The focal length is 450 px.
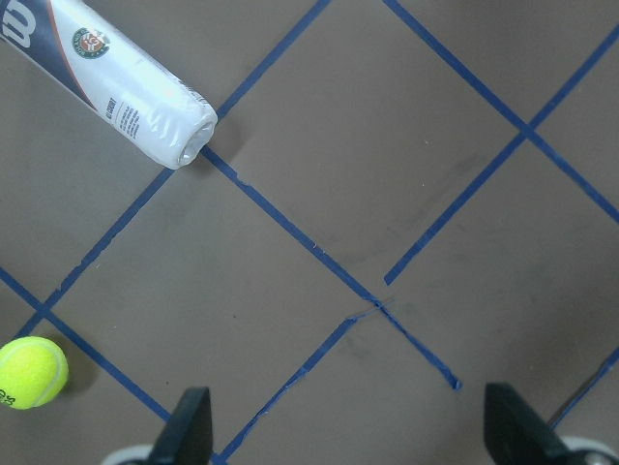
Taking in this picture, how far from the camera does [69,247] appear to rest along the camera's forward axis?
0.464m

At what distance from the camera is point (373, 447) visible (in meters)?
0.479

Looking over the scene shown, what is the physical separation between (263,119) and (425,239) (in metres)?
0.208

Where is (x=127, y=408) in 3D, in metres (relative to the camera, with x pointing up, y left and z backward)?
(-0.184, 0.194, -0.473)

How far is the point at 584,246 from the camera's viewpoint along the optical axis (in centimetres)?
47.0

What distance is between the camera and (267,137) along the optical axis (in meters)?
0.460

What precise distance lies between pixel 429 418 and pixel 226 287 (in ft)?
0.842

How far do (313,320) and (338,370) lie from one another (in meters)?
0.060

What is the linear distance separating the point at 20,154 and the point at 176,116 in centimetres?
19.5

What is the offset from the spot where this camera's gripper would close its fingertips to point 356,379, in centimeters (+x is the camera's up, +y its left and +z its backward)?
(-9.5, -3.6, -31.4)

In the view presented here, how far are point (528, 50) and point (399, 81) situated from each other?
136 millimetres

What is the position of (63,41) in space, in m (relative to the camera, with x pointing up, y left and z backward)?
(0.164, 0.210, -0.379)

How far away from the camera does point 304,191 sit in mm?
464

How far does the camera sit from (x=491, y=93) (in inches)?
18.11

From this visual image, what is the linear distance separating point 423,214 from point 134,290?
309mm

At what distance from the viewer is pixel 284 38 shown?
1.493ft

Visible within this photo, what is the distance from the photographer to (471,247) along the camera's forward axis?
0.468 m

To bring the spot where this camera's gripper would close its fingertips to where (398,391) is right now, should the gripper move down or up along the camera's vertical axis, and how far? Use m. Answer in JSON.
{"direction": "down", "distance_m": 0.109}

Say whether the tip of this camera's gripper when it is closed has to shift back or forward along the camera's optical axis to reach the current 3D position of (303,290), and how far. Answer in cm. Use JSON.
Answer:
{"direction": "forward", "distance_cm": 30.9}

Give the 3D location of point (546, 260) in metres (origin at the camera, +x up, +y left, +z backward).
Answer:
(-0.027, -0.248, -0.470)

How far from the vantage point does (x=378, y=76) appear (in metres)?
0.458

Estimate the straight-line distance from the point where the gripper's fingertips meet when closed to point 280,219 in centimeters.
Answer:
31.6
